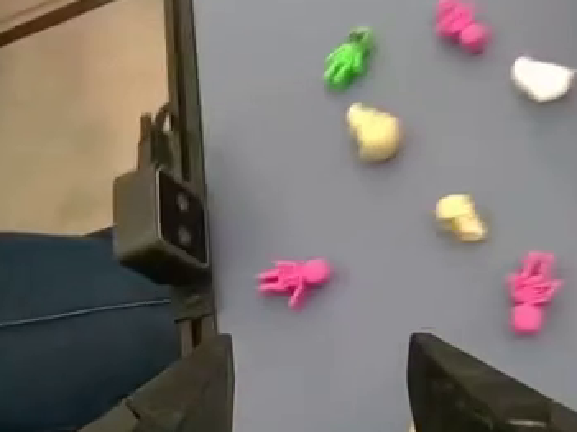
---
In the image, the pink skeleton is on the right.
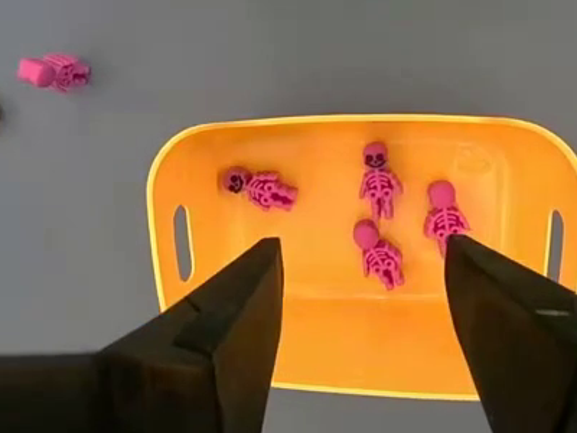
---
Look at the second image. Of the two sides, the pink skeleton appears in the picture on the right.
